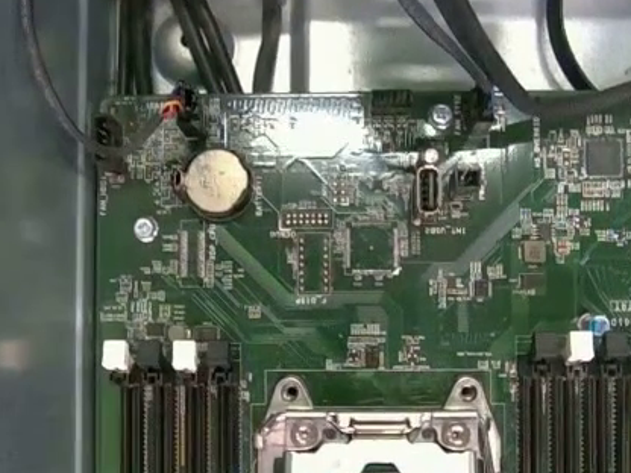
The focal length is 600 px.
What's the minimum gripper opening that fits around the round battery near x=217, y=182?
0.9 inches.

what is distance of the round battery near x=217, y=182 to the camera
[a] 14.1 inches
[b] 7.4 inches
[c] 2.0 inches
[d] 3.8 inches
[b] 7.4 inches

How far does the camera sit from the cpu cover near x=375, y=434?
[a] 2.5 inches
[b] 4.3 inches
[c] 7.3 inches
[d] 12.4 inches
[c] 7.3 inches

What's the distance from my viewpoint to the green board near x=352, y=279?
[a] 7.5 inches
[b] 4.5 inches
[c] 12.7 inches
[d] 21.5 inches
[a] 7.5 inches

